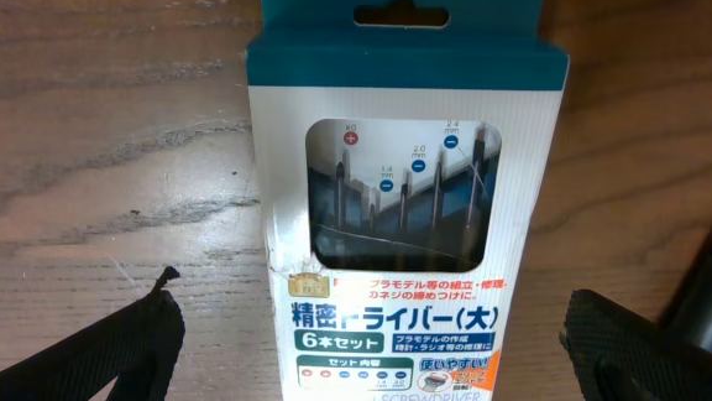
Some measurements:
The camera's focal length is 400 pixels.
Give me the range from the camera to the box at x=407, y=78. Use cm. Leave out the unit.
9.4

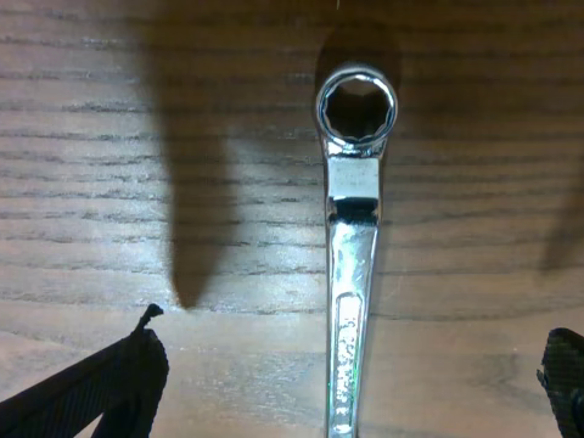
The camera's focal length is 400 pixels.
Give me the range from the camera to the shiny metal wrench at x=355, y=97. Use cm. Leave out the unit.
7.5

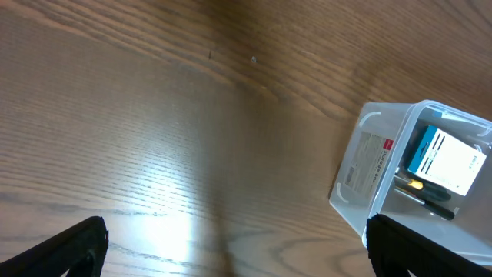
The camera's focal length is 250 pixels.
Give me the range from the camera to the container at x=392, y=123. Use cm. Leave out the unit.
29.5

